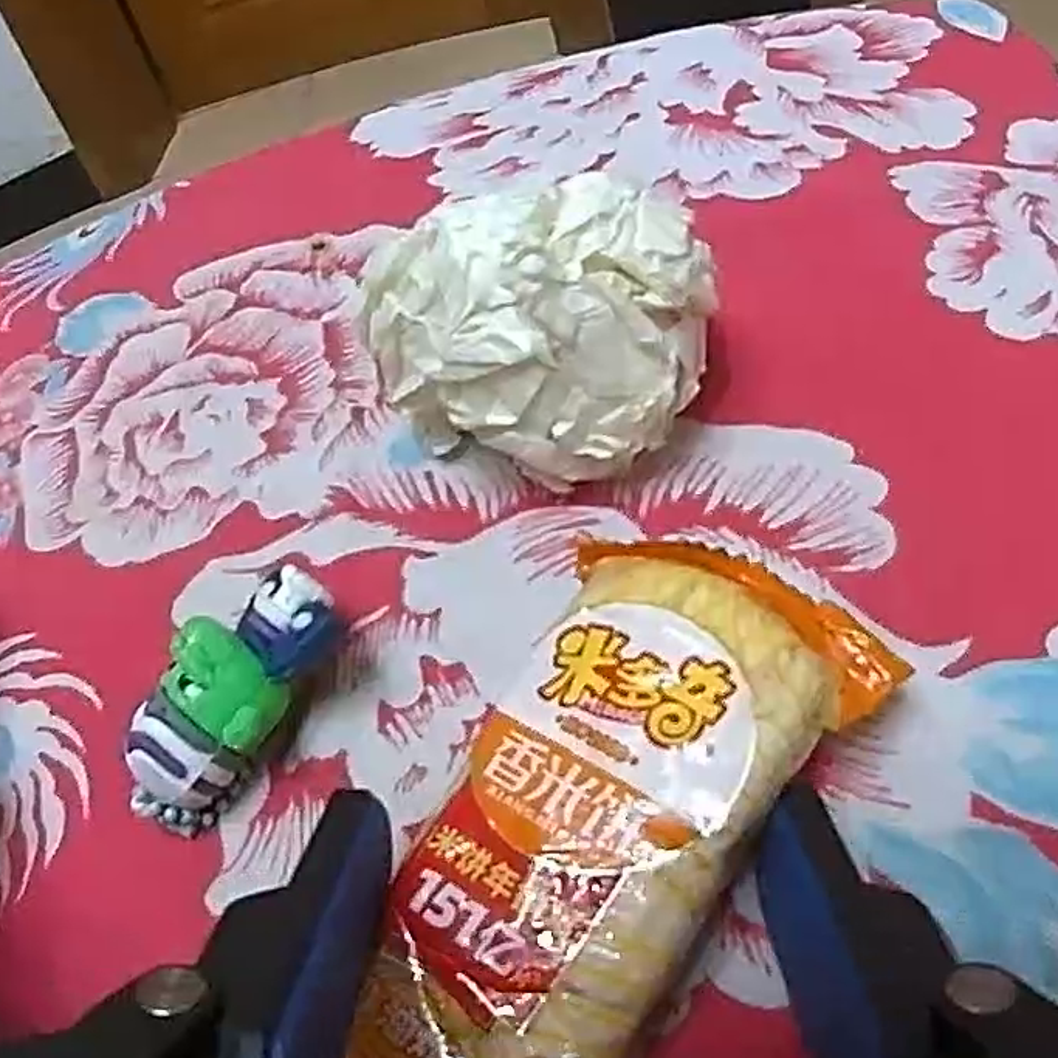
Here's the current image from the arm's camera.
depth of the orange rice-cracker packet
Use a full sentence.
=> Along the camera's viewing axis, the orange rice-cracker packet is 4.3 inches out.
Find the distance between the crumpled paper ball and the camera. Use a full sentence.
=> The depth of the crumpled paper ball is 5.6 inches.
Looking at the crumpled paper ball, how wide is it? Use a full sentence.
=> A grasp on the crumpled paper ball requires a jaw opening of about 2.5 inches.
